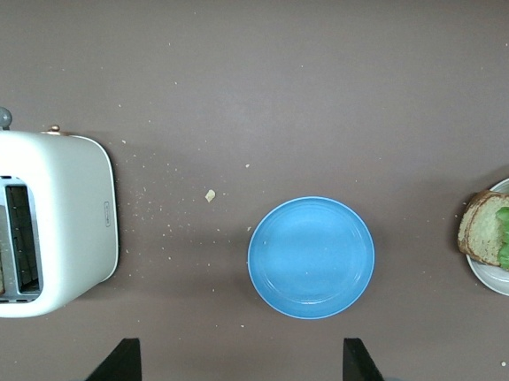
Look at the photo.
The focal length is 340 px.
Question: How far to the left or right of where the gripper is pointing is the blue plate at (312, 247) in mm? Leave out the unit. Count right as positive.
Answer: 86

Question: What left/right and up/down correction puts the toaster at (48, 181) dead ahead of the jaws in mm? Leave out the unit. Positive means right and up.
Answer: (-236, 81)

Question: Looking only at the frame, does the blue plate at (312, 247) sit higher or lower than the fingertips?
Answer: higher

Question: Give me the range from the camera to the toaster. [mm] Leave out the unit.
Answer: 386

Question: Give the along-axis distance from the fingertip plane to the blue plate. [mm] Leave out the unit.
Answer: 390

